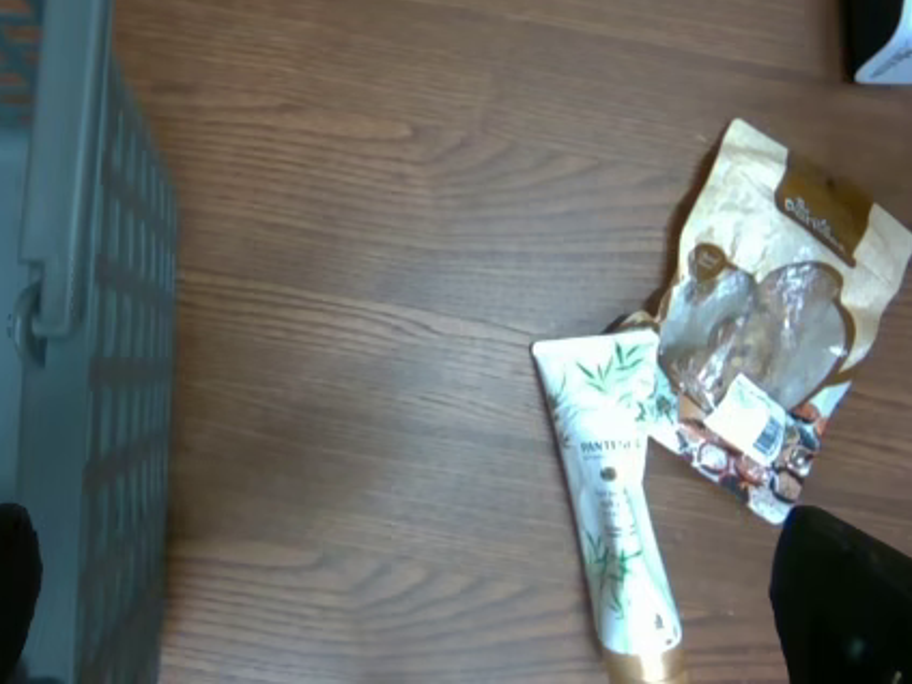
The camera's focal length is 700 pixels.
If this photo were printed on thin paper and held up to a light, would the tube located at 609,394 look to the right or left of the white barcode label located at 747,418 when seen from the front? left
To shift the view from the white barcode label located at 747,418 toward the tube located at 609,394, should the camera pan right or left? left
